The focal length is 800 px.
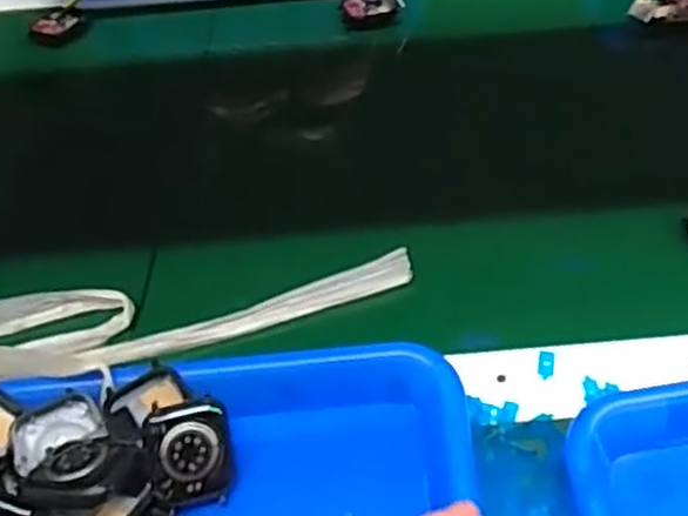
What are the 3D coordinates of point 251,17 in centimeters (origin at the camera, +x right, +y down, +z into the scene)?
(-7.6, -19.9, 65.3)

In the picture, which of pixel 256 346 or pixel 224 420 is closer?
pixel 224 420

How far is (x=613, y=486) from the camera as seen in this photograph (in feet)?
1.174

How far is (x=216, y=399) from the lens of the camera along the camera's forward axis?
0.393 metres

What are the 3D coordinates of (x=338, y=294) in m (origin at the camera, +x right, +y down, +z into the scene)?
(-0.002, 0.020, 0.455)

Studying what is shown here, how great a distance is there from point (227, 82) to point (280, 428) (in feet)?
2.252

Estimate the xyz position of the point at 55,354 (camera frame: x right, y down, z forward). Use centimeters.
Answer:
(-15.0, 4.9, 44.6)

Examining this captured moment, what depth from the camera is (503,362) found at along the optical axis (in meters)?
0.412

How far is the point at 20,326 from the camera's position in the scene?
471 millimetres

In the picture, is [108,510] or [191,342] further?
[191,342]

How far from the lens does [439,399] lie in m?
0.375

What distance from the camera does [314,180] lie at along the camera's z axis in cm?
110.5

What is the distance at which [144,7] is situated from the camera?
2.275 feet

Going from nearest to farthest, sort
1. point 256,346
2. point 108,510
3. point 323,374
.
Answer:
point 108,510 → point 323,374 → point 256,346

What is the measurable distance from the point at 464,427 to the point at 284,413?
8.9 cm

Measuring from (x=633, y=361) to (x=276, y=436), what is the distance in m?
0.183

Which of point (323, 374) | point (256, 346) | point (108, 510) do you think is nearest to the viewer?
point (108, 510)

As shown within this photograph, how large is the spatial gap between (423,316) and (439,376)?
0.266 ft

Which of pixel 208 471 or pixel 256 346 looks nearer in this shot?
pixel 208 471

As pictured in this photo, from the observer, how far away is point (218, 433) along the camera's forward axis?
0.385 metres

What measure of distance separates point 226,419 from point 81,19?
43.8cm

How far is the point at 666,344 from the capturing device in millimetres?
412

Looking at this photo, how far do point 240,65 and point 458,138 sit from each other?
299mm
